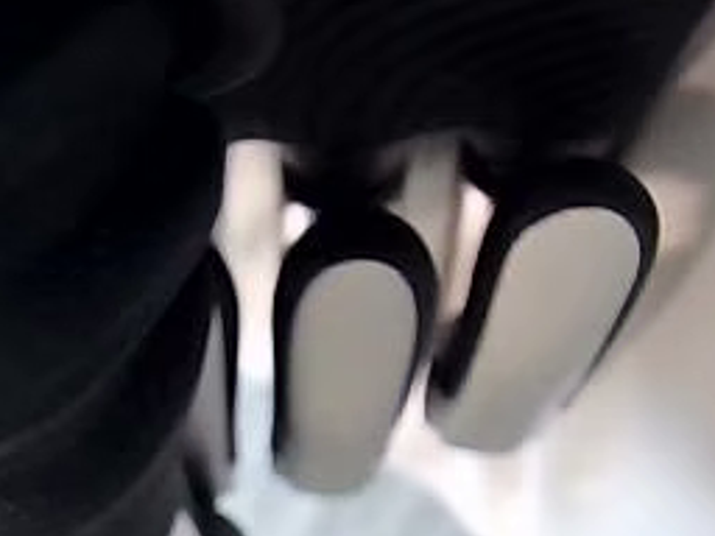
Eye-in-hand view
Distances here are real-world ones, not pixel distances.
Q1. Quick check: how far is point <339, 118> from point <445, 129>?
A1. I get 1.2 cm.

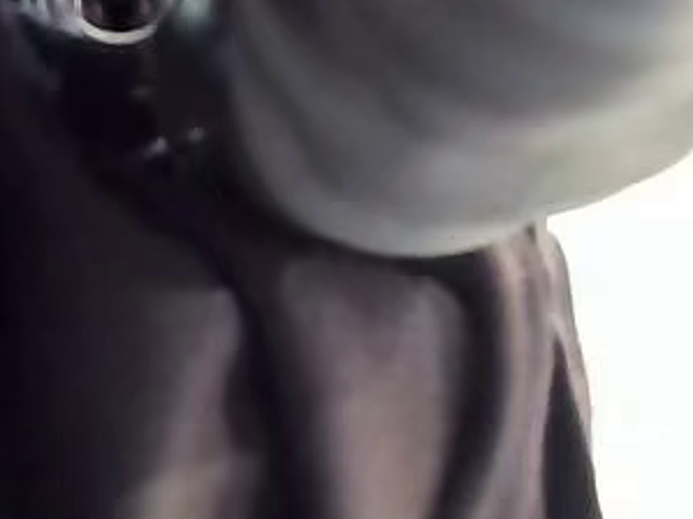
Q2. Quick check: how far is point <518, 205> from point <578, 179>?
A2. I get 0.6 cm.

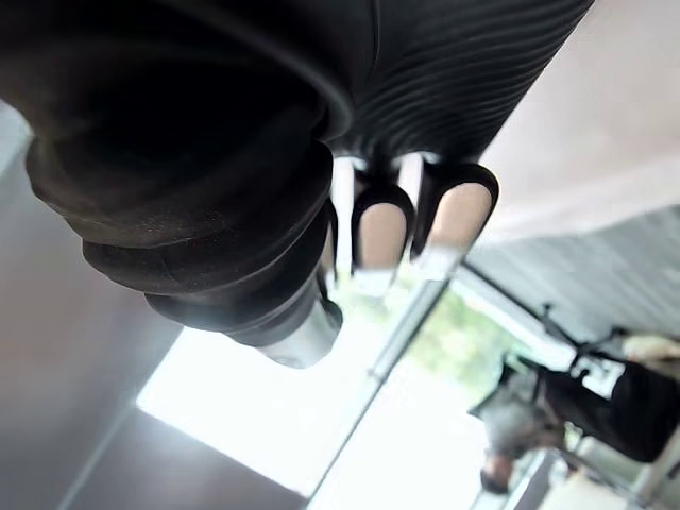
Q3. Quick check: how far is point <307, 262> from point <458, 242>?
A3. I get 5.2 cm.

